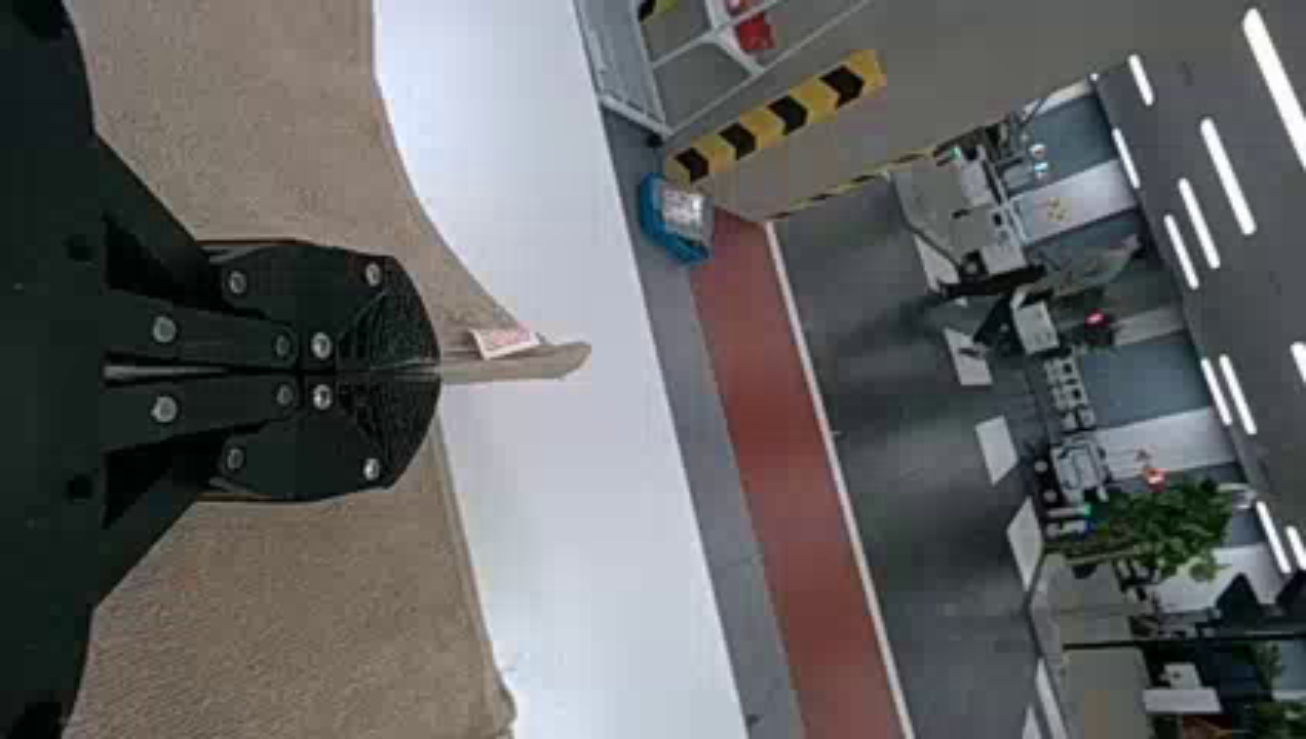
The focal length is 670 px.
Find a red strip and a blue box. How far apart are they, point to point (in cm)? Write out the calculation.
Red strip: at (793, 509), depth ~ 264.0 cm
Blue box: at (654, 229), depth ~ 217.8 cm
Gap across the image ~ 114.7 cm
Depth gap = 264.0 - 217.8 = 46.2 cm
Straight-line distance = sqrt(gap across the image**2 + depth gap**2) = sqrt(114.7**2 + 46.2**2) = 123.7 cm
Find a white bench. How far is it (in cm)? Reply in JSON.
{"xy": [571, 494], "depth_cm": 39.5}
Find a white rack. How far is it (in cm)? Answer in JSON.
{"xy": [623, 69], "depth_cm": 223.8}
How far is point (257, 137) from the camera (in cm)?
28.8
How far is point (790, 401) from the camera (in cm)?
291.5
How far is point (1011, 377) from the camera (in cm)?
927.5
